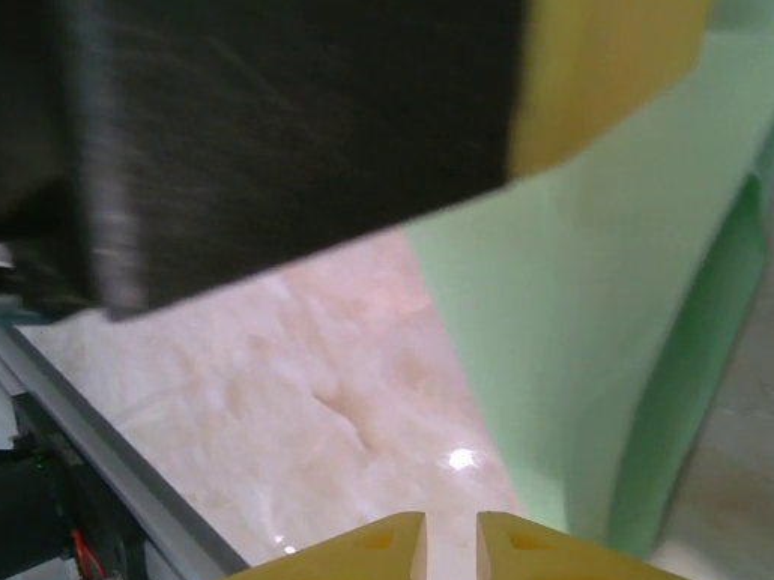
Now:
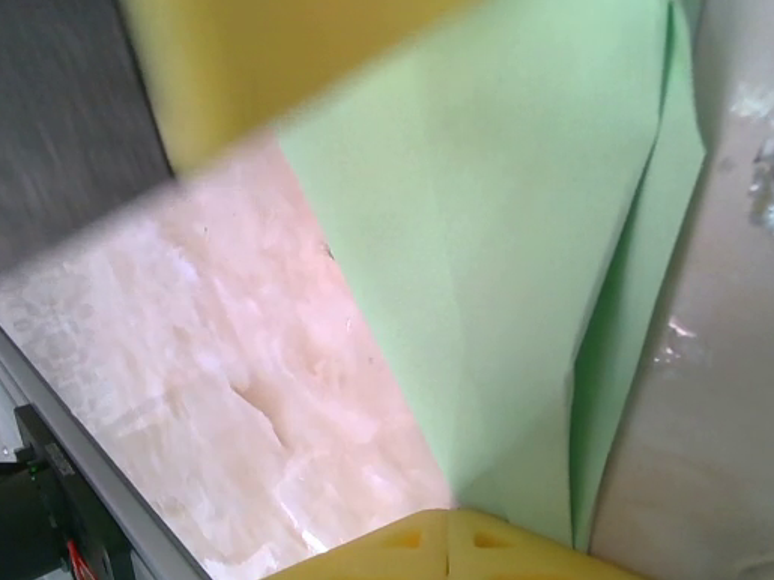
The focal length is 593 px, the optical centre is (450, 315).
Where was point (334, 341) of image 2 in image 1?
[441, 364]
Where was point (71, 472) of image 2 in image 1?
[79, 462]
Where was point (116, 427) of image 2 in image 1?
[150, 419]
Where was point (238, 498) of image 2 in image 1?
[302, 493]
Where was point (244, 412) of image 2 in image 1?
[324, 417]
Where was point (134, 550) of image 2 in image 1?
[149, 540]
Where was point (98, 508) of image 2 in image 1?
[111, 498]
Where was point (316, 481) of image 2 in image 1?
[400, 482]
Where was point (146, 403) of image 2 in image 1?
[197, 400]
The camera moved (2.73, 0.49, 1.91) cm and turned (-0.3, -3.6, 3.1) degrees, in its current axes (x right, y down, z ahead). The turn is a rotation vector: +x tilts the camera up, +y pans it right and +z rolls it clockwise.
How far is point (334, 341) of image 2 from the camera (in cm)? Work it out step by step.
Same point in image 1: (441, 364)
Lens distortion: small
Corrected for the turn = (441, 364) rotated by (0.3, 3.6, -3.1) degrees = (481, 360)
Disparity in x = 481 - 334 = 147 px
Pixels from centre = 481 - 450 = 31 px
Depth = (focal length × move right - pixels from centre × move ahead) / disparity = (593 × 2.73 - 31 × 1.91) / 147 = (1618.89 - 59.21) / 147 = 1559.68 / 147 = 10.6 cm
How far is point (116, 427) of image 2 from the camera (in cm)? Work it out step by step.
Same point in image 1: (150, 419)
Lens distortion: small
Corrected for the turn = (150, 419) rotated by (0.3, 3.6, -3.1) degrees = (201, 427)
Disparity in x = 201 - 116 = 85 px
Pixels from centre = 201 - 450 = -249 px
Depth = (focal length × move right - pixels from centre × move ahead) / disparity = (593 × 2.73 - (-249) × 1.91) / 85 = (1618.89 - (-475.59)) / 85 = 2094.48 / 85 = 24.6 cm
